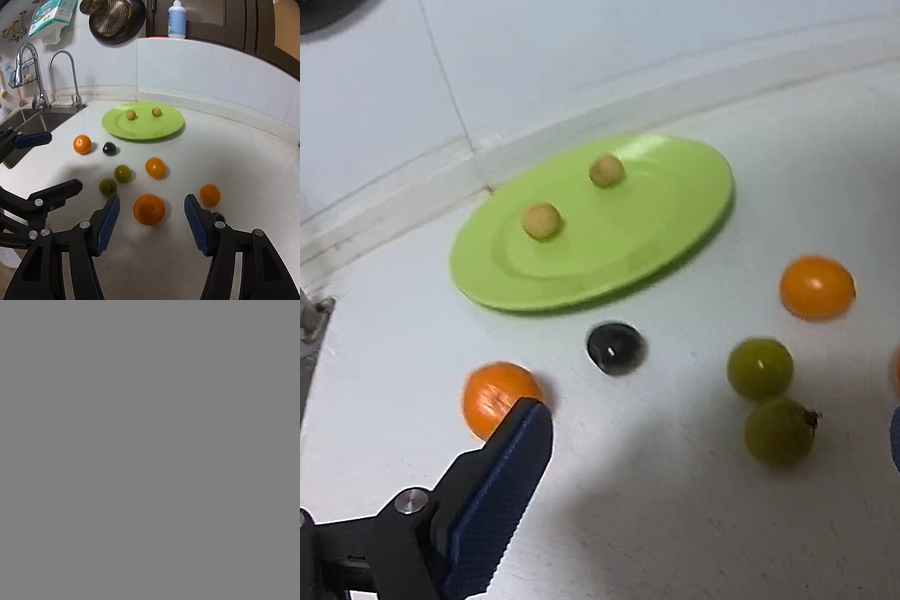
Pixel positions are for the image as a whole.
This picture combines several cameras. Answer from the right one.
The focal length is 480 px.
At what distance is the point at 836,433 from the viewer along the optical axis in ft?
0.574

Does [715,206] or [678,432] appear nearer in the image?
[678,432]

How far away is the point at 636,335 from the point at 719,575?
4.76 inches

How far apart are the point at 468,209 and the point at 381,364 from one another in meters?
0.199

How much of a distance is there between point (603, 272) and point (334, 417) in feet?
0.710

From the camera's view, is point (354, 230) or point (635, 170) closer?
point (635, 170)

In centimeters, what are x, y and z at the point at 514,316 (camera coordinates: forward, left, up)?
(30.8, 5.6, -1.1)

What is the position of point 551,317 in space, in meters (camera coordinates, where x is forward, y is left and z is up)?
(0.294, 0.030, -0.011)

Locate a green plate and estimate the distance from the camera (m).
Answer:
(665, 244), 0.288 m

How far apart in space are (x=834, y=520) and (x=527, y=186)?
356 millimetres

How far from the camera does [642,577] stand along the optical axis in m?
0.161

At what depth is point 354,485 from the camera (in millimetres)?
242

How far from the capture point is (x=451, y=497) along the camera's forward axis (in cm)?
8.0

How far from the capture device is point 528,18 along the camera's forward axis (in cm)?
39.9

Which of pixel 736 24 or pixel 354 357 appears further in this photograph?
pixel 736 24

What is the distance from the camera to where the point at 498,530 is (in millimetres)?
84

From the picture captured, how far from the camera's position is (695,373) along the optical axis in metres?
0.225

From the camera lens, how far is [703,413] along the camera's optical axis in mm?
207
